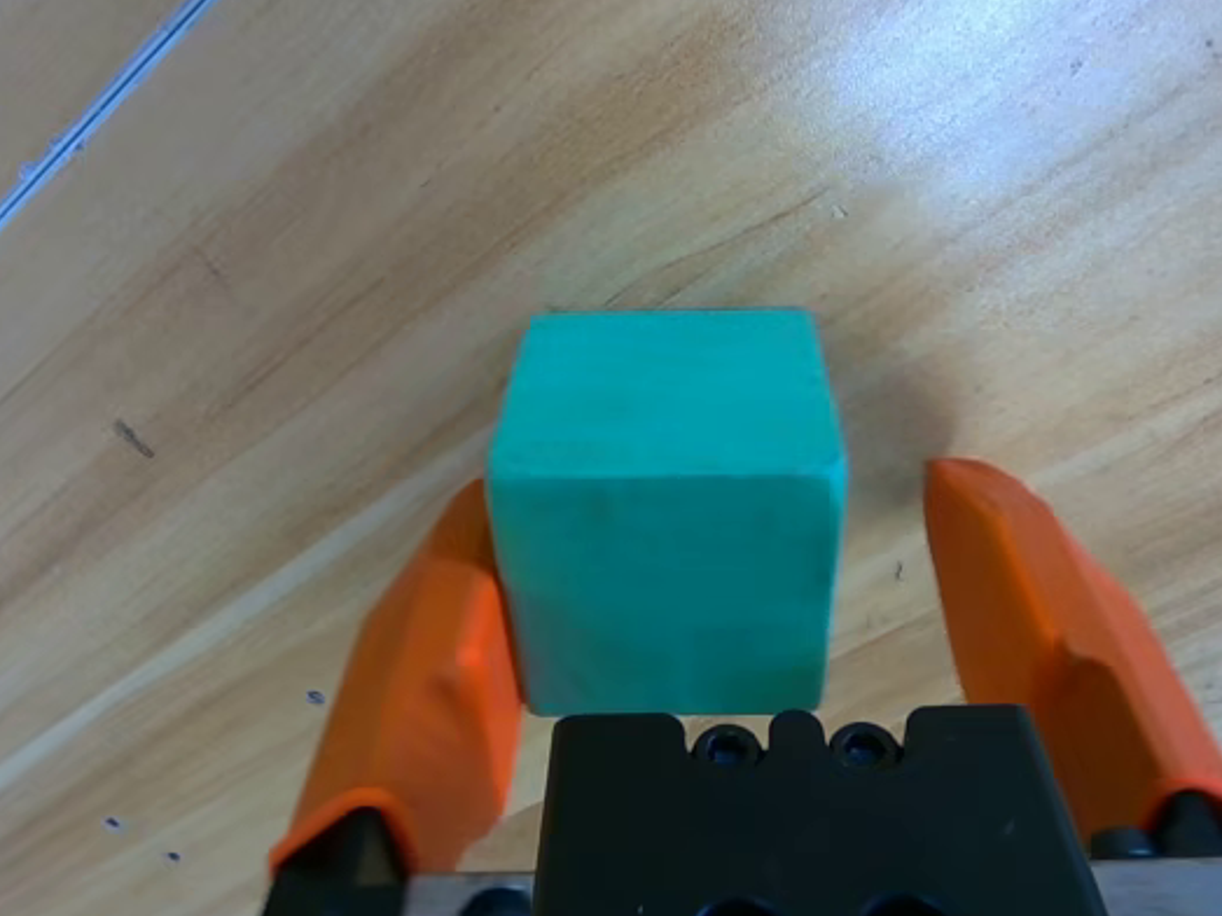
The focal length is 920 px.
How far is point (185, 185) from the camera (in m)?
0.12
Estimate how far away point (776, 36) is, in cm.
11.3
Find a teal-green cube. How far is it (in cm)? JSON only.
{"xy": [667, 463], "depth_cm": 10.3}
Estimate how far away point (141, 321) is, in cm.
13.5
